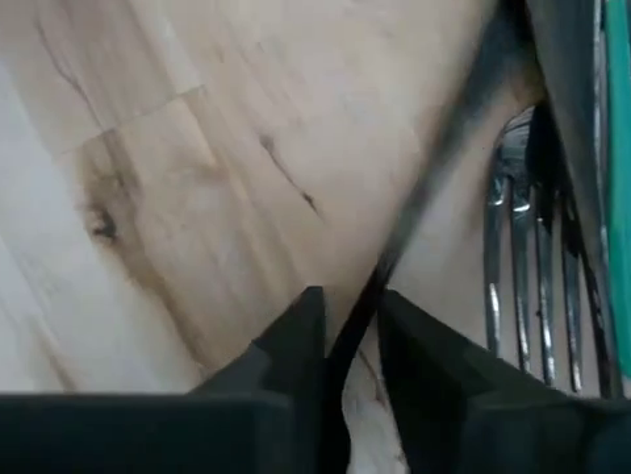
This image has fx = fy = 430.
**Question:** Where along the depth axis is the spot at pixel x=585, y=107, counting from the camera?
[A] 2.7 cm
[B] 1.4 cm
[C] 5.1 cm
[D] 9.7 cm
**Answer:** D

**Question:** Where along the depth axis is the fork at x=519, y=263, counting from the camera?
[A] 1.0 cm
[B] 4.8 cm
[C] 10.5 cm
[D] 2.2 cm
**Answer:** C

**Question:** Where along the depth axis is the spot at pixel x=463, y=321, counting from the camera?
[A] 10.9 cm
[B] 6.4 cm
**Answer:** A

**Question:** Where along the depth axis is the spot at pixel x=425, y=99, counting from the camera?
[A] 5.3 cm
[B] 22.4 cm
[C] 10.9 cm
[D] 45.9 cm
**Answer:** C

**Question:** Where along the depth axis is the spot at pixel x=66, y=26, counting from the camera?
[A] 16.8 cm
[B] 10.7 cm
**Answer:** B

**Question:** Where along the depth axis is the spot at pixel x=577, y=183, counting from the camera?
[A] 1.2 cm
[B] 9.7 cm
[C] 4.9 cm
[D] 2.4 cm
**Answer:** B

